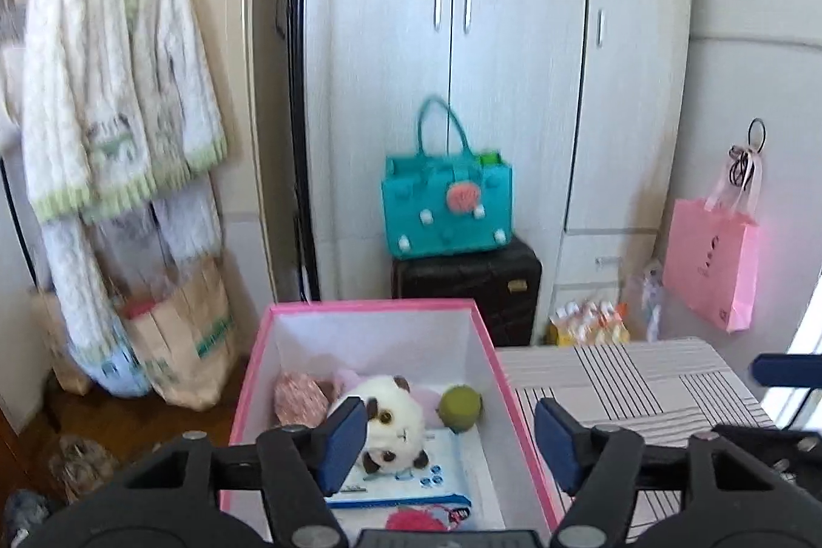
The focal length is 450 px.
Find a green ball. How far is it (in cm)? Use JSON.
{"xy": [460, 408], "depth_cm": 40.7}
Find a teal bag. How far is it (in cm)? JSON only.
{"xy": [446, 207], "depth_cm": 99.8}
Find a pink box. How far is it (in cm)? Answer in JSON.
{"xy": [492, 408], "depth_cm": 38.6}
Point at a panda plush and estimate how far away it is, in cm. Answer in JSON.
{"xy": [392, 419], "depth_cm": 32.1}
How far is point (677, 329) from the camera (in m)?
1.238
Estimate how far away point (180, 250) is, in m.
1.113
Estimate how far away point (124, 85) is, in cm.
66.0
